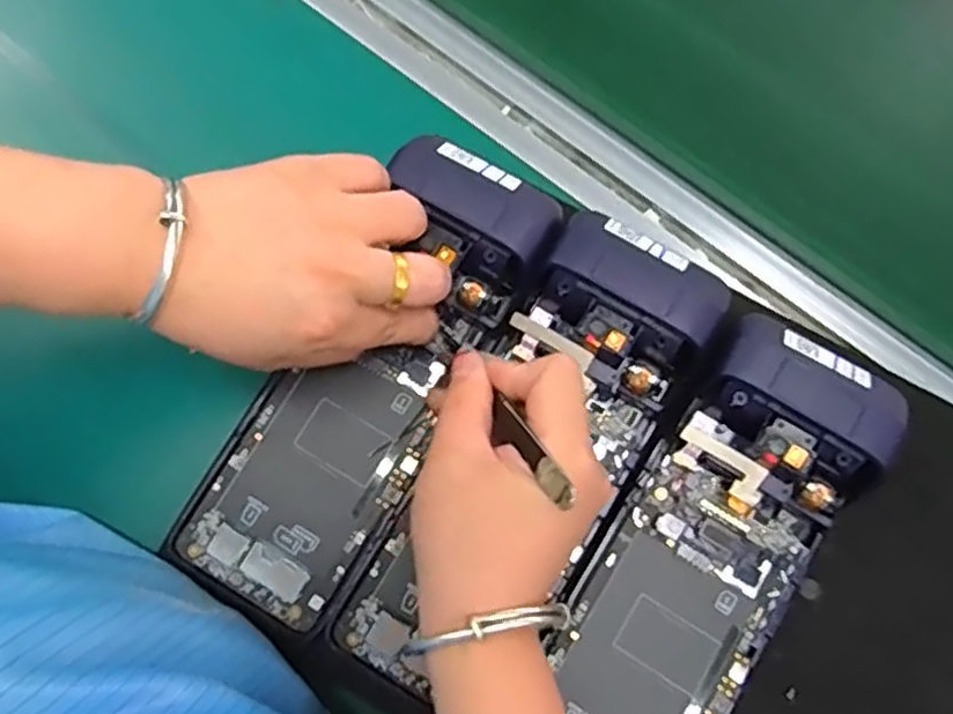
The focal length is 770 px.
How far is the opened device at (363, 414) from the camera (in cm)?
35.4
